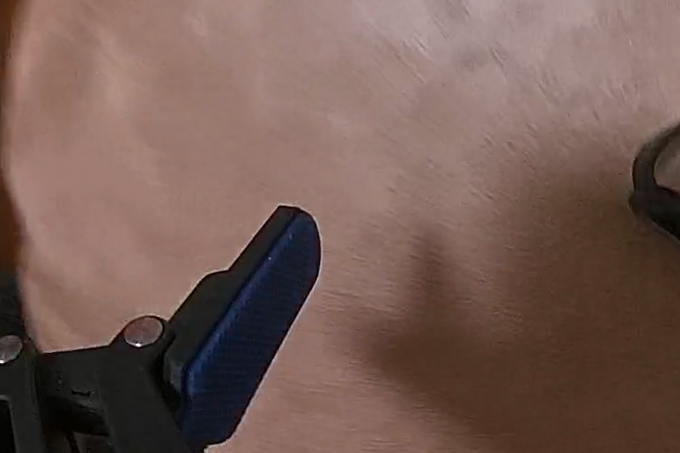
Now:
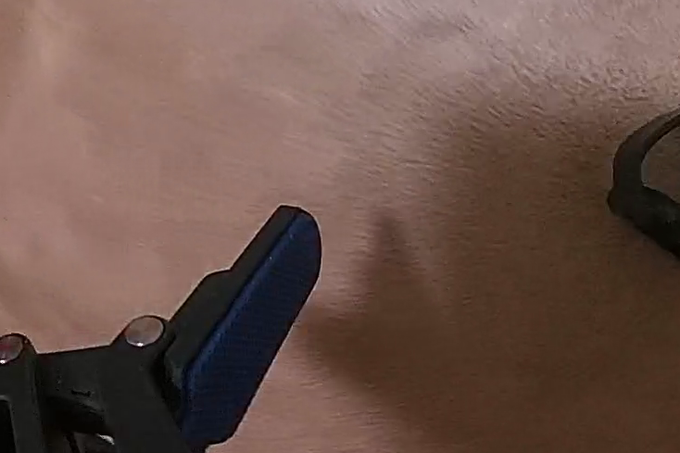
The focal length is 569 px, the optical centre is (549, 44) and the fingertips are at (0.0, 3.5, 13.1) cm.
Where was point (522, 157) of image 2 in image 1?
[551, 168]
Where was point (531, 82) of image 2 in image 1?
[558, 101]
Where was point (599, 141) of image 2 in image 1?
[619, 150]
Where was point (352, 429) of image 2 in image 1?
[400, 425]
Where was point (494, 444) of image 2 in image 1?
[532, 434]
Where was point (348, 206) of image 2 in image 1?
[397, 218]
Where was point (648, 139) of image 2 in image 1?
[660, 144]
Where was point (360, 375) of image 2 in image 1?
[407, 374]
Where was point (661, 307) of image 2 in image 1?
out of view
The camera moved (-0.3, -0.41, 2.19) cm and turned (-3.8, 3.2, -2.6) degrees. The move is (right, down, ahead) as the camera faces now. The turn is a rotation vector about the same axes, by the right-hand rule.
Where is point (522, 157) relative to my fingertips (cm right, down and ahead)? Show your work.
Match in image 1: (551, 168)
Lens distortion: small
Without the rotation = (551, 168) rotated by (3.8, -3.2, 2.6) degrees = (515, 128)
Shift in y = 128 − 157 = -29 px
Pixels from centre = 128 − 44 = 84 px
Depth = (focal length × move down − pixels from centre × move ahead) / shift = (569 × (-0.41) − 84 × 2.19) / (-29) = (-233.29 − 183.96) / (-29) = -417.25 / (-29) = 14.4 cm
Right of the camera = (x − centre x) × depth / focal length = (522 − 549) × 14.4 / 569 = -0.7 cm
Down from the camera = (y − centre y) × depth / focal length = (157 − 44) × 14.4 / 569 = 2.9 cm
From the fingertips = (right, down, depth) − fingertips = (-0.7, 2.9, 14.4) − (0.0, 3.5, 13.1) = (-0.7, -0.6, 1.3) cm
Would the fingertips close on that exact spot? maybe
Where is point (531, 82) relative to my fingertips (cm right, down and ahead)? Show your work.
Match in image 1: (558, 101)
Lens distortion: small
Without the rotation = (558, 101) rotated by (3.8, -3.2, 2.6) degrees = (525, 63)
Shift in y = 63 − 82 = -19 px
Pixels from centre = 63 − 44 = 19 px
Depth = (focal length × move down − pixels from centre × move ahead) / shift = (569 × (-0.41) − 19 × 2.19) / (-19) = (-233.29 − 41.61) / (-19) = -274.9 / (-19) = 14.5 cm
Right of the camera = (x − centre x) × depth / focal length = (531 − 549) × 14.5 / 569 = -0.5 cm
Down from the camera = (y − centre y) × depth / focal length = (82 − 44) × 14.5 / 569 = 1.0 cm
From the fingertips = (right, down, depth) − fingertips = (-0.5, 1.0, 14.5) − (0.0, 3.5, 13.1) = (-0.5, -2.5, 1.4) cm
Would the fingertips close on that exact spot? no
